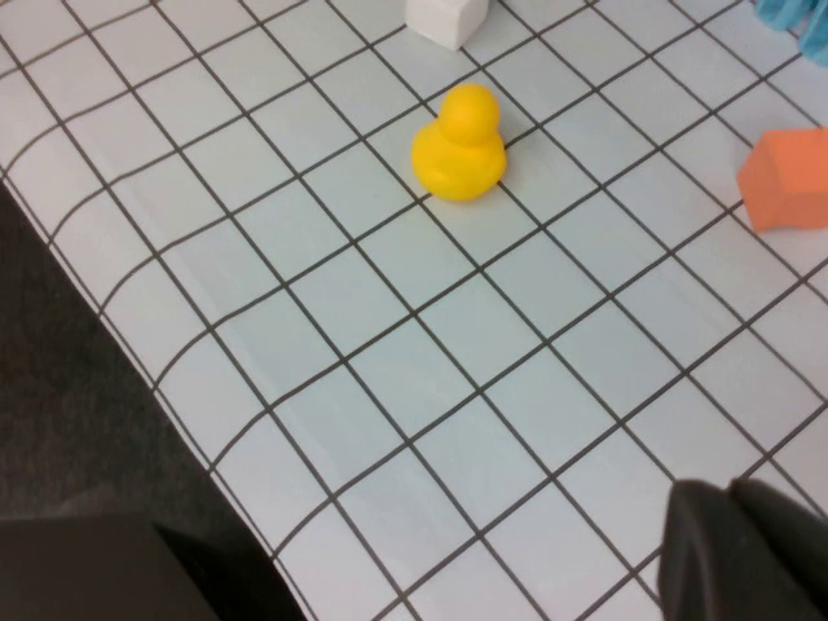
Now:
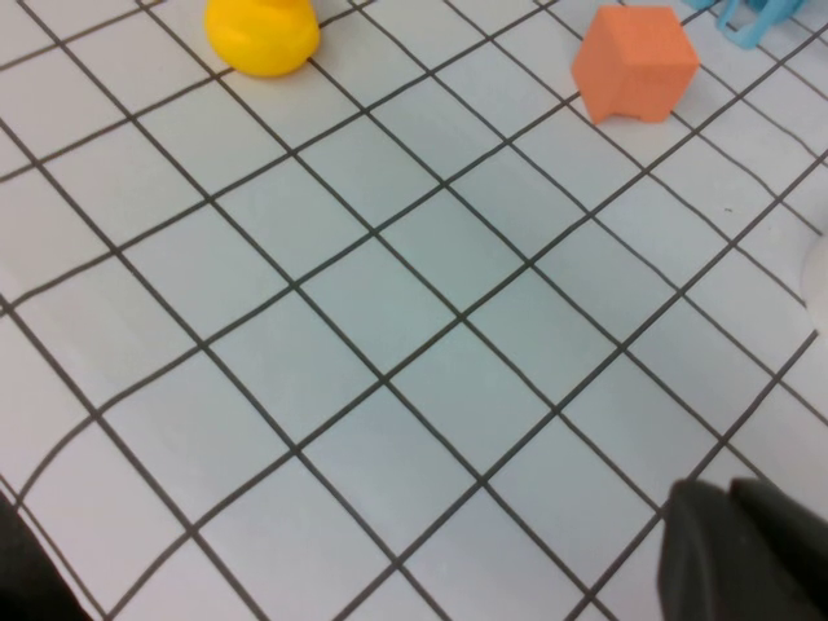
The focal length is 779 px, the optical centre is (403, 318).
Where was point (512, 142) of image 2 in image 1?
[675, 253]
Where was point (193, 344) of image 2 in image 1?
[401, 441]
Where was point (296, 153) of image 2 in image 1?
[483, 269]
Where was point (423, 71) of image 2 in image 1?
[596, 185]
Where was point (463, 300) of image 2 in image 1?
[623, 407]
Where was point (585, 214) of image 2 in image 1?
[741, 324]
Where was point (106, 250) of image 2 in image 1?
[337, 359]
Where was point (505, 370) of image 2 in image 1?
[658, 473]
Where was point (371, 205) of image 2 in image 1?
[545, 316]
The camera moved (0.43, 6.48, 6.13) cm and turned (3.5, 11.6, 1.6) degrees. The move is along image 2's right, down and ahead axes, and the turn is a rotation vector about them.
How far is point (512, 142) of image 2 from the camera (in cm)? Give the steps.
Same point in image 1: (675, 253)
Lens distortion: small
With the camera's turn undone = (675, 253) rotated by (-3.5, -11.6, -1.6) degrees = (506, 298)
Parallax in y = 298 - 142 = 156 px
Pixels from centre = 298 - 318 = -20 px
Depth = (focal length × move down - pixels from centre × move ahead) / parallax = (779 × 6.48 - (-20) × 6.13) / 156 = (5047.92 - (-122.6)) / 156 = 5170.52 / 156 = 33.1 cm
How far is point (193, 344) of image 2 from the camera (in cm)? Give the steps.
Same point in image 1: (401, 441)
Lens distortion: small
With the camera's turn undone = (401, 441) rotated by (-3.5, -11.6, -1.6) degrees = (244, 496)
Parallax in y = 496 - 344 = 152 px
Pixels from centre = 496 - 318 = 178 px
Depth = (focal length × move down - pixels from centre × move ahead) / parallax = (779 × 6.48 - 178 × 6.13) / 152 = (5047.92 - 1091.14) / 152 = 3956.78 / 152 = 26.0 cm
